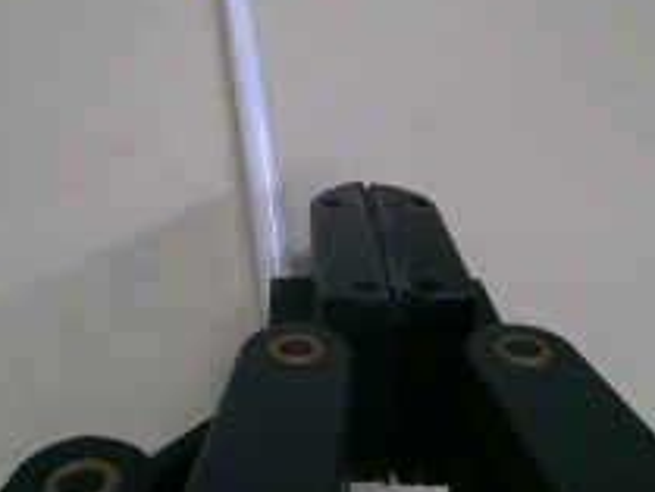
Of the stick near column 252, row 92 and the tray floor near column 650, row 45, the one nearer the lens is the stick.
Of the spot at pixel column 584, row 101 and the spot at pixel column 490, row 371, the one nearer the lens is the spot at pixel column 490, row 371.
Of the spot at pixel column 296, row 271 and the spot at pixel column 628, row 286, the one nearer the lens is the spot at pixel column 296, row 271.
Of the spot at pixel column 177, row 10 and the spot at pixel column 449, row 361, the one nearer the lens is the spot at pixel column 449, row 361.
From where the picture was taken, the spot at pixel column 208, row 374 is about 101 millimeters away.
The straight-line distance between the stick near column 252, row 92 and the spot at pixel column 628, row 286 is 83 millimeters.
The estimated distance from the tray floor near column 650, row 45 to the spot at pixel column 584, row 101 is 30 millimeters.
